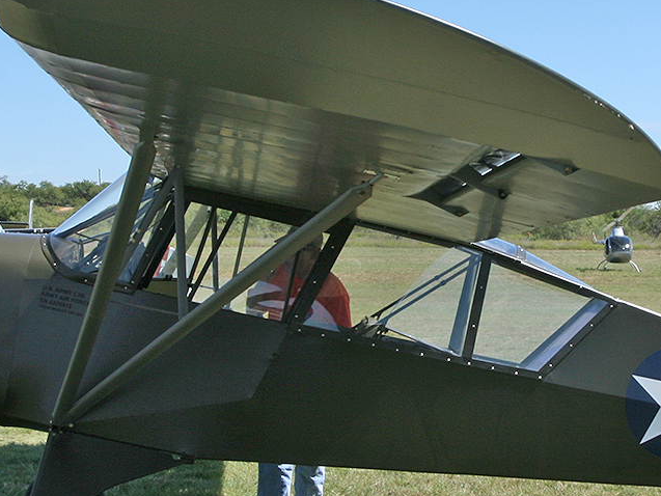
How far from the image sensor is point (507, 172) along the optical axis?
3970 millimetres

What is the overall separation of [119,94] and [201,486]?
4.13 meters

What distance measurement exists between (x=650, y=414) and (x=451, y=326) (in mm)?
1191

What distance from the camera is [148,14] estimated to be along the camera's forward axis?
8.73 ft

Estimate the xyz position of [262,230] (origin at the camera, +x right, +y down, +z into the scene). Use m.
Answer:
(-0.34, -0.09, 5.20)

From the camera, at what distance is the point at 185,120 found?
3785 millimetres

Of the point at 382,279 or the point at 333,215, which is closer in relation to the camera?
the point at 333,215

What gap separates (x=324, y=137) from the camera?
385cm

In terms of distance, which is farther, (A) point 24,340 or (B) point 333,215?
(A) point 24,340

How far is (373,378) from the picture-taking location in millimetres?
5069

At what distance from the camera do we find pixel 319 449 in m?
5.09

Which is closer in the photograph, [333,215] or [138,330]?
[333,215]

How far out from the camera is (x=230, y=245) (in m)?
5.26

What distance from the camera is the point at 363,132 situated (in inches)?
144

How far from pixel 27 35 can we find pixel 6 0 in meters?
0.18

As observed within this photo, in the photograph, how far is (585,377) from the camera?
513 centimetres

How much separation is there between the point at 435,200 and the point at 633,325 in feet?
4.79

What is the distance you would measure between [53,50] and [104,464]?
264 cm

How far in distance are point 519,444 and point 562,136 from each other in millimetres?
2635

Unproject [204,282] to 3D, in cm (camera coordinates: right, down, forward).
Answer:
(-64, 19, 527)

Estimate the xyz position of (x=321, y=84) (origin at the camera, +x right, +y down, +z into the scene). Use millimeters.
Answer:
(-21, -480, 2928)
